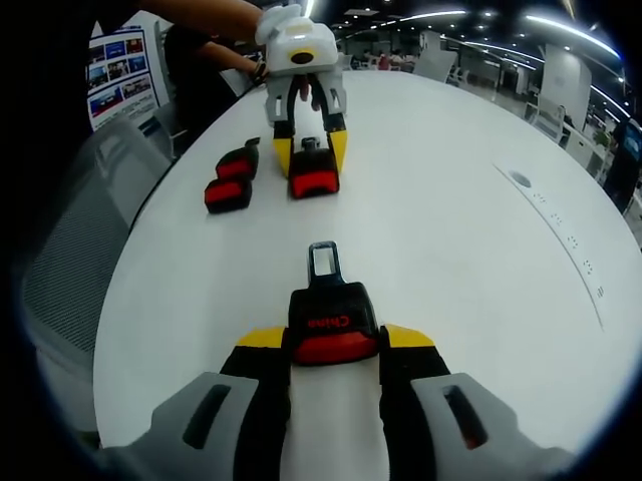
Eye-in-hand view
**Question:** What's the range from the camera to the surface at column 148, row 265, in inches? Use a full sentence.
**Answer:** In camera coordinates, the surface at column 148, row 265 has a depth of 7.0 in.

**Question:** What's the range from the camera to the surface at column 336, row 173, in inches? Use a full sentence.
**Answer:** In camera coordinates, the surface at column 336, row 173 has a depth of 8.3 in.

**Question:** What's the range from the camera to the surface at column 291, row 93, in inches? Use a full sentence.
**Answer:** In camera coordinates, the surface at column 291, row 93 has a depth of 8.7 in.

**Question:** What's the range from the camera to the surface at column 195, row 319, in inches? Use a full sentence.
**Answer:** In camera coordinates, the surface at column 195, row 319 has a depth of 5.4 in.

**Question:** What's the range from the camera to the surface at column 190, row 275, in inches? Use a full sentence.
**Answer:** In camera coordinates, the surface at column 190, row 275 has a depth of 6.6 in.

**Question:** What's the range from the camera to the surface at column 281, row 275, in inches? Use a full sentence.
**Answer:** In camera coordinates, the surface at column 281, row 275 has a depth of 6.4 in.

